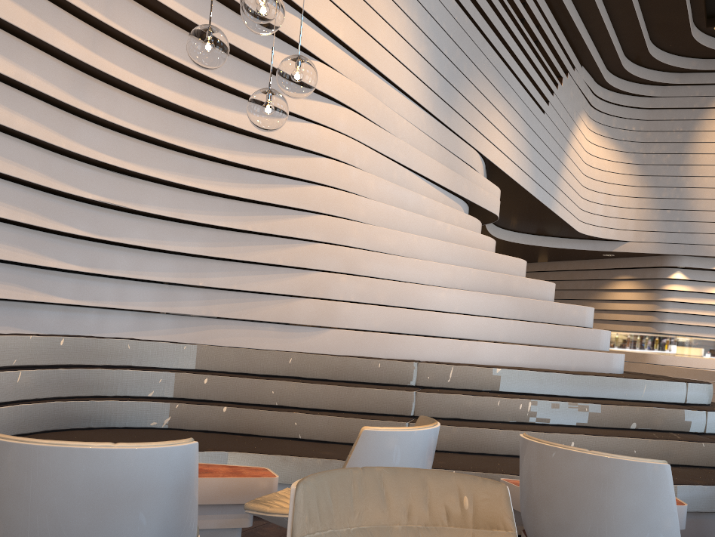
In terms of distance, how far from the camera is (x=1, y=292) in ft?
10.3

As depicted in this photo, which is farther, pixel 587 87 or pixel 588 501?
pixel 587 87

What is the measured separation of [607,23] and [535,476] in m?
8.56

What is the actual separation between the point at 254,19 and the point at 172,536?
1.84 m

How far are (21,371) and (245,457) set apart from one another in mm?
1244

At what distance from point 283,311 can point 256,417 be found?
0.69m

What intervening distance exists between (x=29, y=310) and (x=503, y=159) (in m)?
5.16

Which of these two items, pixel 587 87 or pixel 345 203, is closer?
pixel 345 203

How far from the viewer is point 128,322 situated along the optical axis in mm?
3954

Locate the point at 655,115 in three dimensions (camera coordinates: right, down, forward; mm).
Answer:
(4825, -2444, 11156)

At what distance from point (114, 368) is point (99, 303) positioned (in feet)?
1.35

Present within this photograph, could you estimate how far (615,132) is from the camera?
11.1 meters

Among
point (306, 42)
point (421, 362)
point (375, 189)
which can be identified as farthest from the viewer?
point (375, 189)

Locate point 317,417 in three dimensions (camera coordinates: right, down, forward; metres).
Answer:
(-0.24, 0.91, 4.00)

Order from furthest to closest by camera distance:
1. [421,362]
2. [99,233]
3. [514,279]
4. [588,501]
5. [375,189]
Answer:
[514,279], [375,189], [421,362], [99,233], [588,501]

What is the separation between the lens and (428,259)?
16.1 ft

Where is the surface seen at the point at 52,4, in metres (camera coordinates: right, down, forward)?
(-1.27, -1.09, 2.87)

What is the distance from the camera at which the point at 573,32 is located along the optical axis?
919 cm

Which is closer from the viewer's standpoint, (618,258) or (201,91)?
(201,91)

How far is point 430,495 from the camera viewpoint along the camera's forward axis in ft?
5.25

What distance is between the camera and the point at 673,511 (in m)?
2.14

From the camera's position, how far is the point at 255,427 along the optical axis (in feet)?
13.1

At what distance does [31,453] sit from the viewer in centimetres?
156
